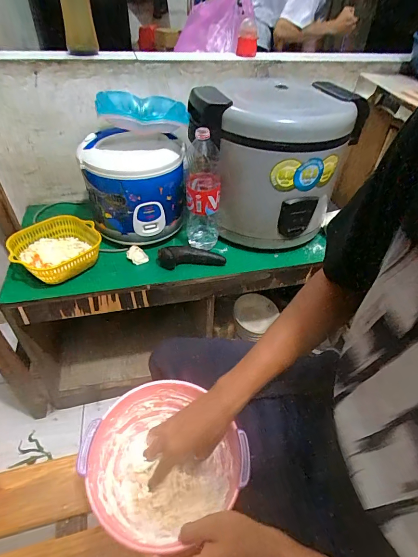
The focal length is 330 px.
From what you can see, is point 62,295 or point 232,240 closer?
point 62,295

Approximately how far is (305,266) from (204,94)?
493 mm

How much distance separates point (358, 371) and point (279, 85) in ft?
2.587

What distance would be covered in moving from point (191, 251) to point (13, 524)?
59.8 centimetres

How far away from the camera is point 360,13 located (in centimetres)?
135.0

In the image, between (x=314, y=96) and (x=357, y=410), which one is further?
(x=314, y=96)

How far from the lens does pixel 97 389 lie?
1064 mm

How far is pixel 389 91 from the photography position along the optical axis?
3.002 feet

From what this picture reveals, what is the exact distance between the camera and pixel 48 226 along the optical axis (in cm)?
84.2

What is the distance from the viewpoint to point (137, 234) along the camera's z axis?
84.0 cm

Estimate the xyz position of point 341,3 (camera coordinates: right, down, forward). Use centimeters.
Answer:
(59.6, -123.7, 147.6)

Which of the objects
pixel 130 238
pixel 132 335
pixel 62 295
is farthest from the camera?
pixel 132 335

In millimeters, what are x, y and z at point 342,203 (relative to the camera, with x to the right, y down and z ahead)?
(454, -255, 1119)

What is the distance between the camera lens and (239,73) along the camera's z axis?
92.6 centimetres

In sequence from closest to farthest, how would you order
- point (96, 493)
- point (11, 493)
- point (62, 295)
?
1. point (96, 493)
2. point (11, 493)
3. point (62, 295)

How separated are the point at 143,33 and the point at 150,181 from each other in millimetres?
2234

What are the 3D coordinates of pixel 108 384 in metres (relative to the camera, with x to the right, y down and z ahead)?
(-0.326, 0.345, 1.067)

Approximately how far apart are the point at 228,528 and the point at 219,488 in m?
0.101

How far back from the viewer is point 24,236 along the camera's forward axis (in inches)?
31.78

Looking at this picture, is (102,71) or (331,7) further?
(331,7)

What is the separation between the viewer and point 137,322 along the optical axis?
3.573 ft

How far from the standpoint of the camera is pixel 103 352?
1093 mm

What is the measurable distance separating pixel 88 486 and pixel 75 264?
18.74 inches
